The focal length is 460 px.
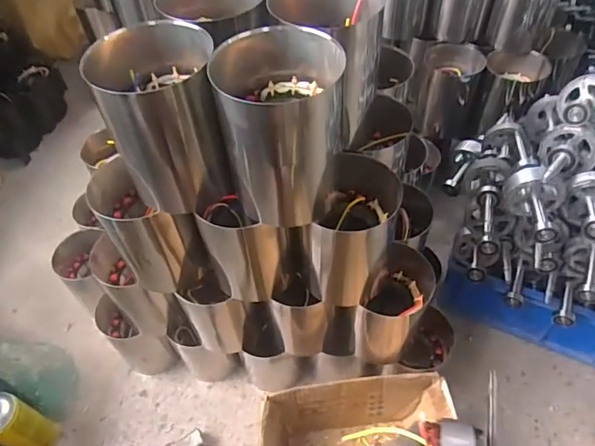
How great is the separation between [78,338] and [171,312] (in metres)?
0.273

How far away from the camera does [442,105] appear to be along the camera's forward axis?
100.5cm

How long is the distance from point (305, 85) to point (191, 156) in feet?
0.465

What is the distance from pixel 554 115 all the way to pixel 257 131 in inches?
22.53

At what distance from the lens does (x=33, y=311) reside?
0.994m

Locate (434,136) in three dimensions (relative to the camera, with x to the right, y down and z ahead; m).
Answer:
(0.311, -0.197, 1.062)

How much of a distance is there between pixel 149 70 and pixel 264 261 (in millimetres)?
265

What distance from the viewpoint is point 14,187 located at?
1187 millimetres

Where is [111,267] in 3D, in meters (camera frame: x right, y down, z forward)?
(-0.292, 0.070, 0.724)

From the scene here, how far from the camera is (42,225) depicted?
3.651ft

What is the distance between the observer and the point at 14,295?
39.75 inches

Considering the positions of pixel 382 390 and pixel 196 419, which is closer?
pixel 382 390

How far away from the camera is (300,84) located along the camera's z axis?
18.82 inches

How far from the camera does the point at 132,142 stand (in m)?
0.469

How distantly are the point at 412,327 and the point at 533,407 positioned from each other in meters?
0.335

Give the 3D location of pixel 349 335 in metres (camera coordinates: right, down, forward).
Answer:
(0.080, 0.175, 0.720)

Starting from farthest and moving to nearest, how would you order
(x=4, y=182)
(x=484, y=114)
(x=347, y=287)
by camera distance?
(x=4, y=182) → (x=484, y=114) → (x=347, y=287)

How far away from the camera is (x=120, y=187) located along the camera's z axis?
60.4 cm

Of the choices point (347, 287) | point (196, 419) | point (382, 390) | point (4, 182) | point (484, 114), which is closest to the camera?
point (347, 287)

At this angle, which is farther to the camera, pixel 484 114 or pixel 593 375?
pixel 484 114

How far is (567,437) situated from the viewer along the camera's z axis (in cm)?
79.1

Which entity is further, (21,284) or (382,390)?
(21,284)

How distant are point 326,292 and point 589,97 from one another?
49.2cm
